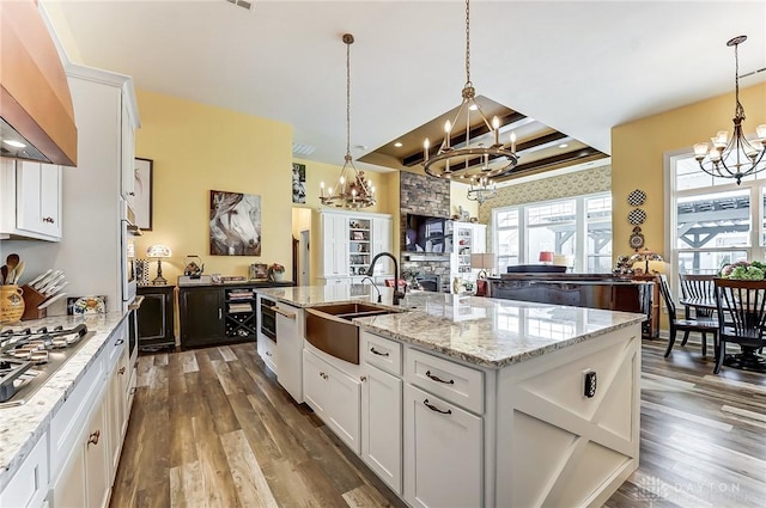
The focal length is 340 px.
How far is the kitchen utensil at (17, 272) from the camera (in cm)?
186.2
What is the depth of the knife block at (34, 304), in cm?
193.1
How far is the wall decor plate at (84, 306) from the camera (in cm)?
208.8
